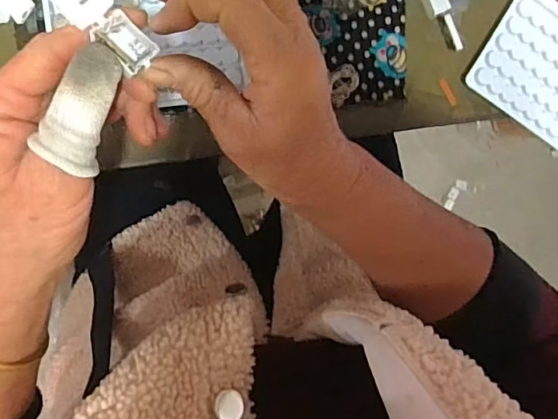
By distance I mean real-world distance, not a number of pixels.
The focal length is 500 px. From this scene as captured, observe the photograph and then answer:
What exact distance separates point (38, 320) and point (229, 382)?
103mm

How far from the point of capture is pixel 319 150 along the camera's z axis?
236mm

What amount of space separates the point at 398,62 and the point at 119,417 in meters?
0.284

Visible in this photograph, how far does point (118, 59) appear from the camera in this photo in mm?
210

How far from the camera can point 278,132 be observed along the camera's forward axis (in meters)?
0.221

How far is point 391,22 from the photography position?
357 millimetres

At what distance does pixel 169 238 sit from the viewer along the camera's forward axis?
486 mm

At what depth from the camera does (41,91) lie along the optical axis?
8.39 inches

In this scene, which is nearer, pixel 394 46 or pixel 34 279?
pixel 34 279

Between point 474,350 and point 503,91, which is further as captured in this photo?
point 503,91

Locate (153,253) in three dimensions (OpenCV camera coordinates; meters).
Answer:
(-0.119, 0.038, 0.481)

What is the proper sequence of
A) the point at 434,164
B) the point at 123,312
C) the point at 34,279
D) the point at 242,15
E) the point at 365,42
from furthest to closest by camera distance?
1. the point at 434,164
2. the point at 123,312
3. the point at 365,42
4. the point at 34,279
5. the point at 242,15

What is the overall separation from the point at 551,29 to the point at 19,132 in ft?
1.232

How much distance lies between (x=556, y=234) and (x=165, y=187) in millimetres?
984

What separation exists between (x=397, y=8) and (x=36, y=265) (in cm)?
29.1

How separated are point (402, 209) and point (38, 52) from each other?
0.200m

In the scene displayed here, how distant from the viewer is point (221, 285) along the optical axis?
0.423m

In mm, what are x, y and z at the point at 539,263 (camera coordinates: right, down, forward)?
(585, 114, 1174)

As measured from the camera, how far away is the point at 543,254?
1165 millimetres

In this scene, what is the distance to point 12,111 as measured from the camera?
0.209 meters

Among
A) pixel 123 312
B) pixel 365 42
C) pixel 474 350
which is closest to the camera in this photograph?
pixel 474 350

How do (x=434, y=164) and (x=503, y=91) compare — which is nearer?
(x=503, y=91)

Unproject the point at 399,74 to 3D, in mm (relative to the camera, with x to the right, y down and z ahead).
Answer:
(88, -100, 361)
